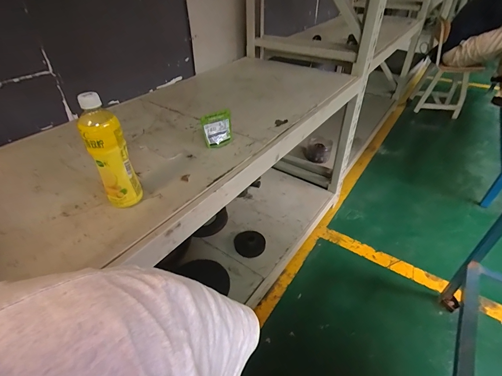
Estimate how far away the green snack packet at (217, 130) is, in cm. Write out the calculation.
Opposite edges: (213, 113), (222, 145)
Real size ~ 8.7 cm
Size in the image = sqrt((222 - 213)**2 + (145 - 113)**2) = 33 px
Focal length ~ 280 px
Depth = focal length * real size / size in the image = 280 * 8.7 / 33 = 73.8 cm
